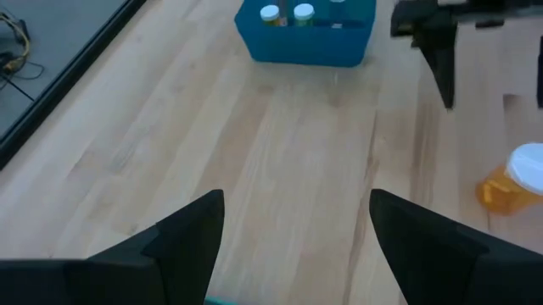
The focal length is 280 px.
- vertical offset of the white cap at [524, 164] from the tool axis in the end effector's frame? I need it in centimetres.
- 2.7 centimetres down
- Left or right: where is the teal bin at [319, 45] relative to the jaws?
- Right
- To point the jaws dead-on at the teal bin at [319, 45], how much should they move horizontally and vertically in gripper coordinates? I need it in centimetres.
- 4.9 centimetres right, then 6.9 centimetres up
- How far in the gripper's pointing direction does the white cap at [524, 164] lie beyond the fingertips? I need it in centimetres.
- ~10.9 centimetres
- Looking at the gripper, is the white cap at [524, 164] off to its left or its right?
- Right
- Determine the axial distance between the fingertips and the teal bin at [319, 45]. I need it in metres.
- ~0.297 metres
